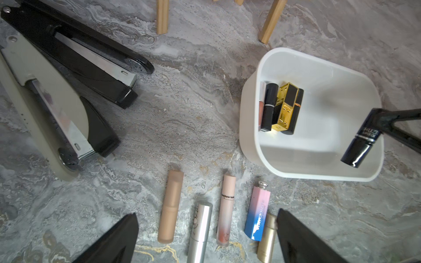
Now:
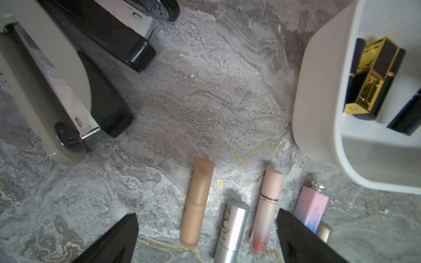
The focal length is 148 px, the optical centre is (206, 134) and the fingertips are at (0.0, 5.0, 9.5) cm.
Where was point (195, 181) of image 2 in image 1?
[169, 188]
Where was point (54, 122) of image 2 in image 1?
[57, 147]
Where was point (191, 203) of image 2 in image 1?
[166, 205]
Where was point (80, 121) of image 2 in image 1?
[78, 146]
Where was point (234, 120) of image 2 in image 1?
[197, 140]
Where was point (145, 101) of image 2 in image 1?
[129, 129]
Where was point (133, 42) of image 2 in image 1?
[121, 89]
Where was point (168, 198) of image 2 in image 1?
[148, 205]
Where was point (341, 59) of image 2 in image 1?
[254, 97]
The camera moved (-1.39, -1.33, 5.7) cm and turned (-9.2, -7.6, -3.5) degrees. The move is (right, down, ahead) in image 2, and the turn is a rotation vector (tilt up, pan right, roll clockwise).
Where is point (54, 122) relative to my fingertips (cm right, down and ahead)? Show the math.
Same point in image 1: (57, 147)
Lens distortion: small
Corrected for the turn = (57, 147) rotated by (9.2, 7.6, 3.5) degrees = (92, 115)
Parallax in x = 92 - 54 = 38 px
Pixels from centre = 92 - 206 = -114 px
Depth = (focal length · move right - pixels from centre · move ahead) / parallax = (148 · (-1.39) - (-114) · 5.7) / 38 = (-205.72 - (-649.8)) / 38 = 444.08 / 38 = 11.7 cm
Right of the camera = (x - centre x) · depth / focal length = (54 - 206) · 11.7 / 148 = -12.0 cm
Down from the camera = (y - centre y) · depth / focal length = (122 - 134) · 11.7 / 148 = -0.9 cm
Offset = (right, down, depth) - fingertips = (-12.0, -0.9, 11.7) - (0.0, 5.0, 9.5) = (-12.0, -5.9, 2.2) cm
Between the fingers? no
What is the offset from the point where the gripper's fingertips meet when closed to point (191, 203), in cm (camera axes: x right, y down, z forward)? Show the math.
Same point in image 1: (166, 205)
Lens distortion: small
Corrected for the turn = (166, 205) rotated by (9.2, 7.6, 3.5) degrees = (185, 174)
Parallax in y = 174 - 203 = -29 px
Pixels from centre = 174 - 134 = 40 px
Depth = (focal length · move down - pixels from centre · move ahead) / parallax = (148 · (-1.33) - 40 · 5.7) / (-29) = (-196.84 - 228) / (-29) = -424.84 / (-29) = 14.6 cm
Right of the camera ≈ -1.5 cm
Down from the camera ≈ 6.4 cm
Offset = (right, down, depth) - fingertips = (-1.5, 6.4, 14.6) - (0.0, 5.0, 9.5) = (-1.5, 1.4, 5.1) cm
Between the fingers? no
